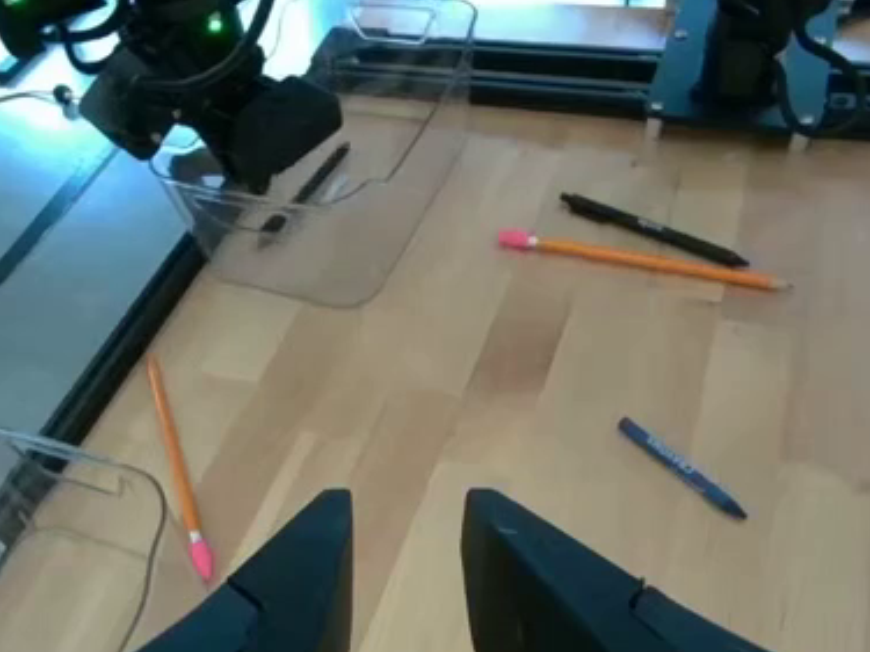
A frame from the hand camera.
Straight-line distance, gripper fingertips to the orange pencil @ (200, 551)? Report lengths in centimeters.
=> 36.7 cm
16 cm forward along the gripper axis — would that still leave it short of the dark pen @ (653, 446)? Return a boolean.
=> true
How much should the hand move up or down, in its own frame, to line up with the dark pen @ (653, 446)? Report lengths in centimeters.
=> down by 12.1 cm
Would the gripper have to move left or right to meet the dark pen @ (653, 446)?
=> right
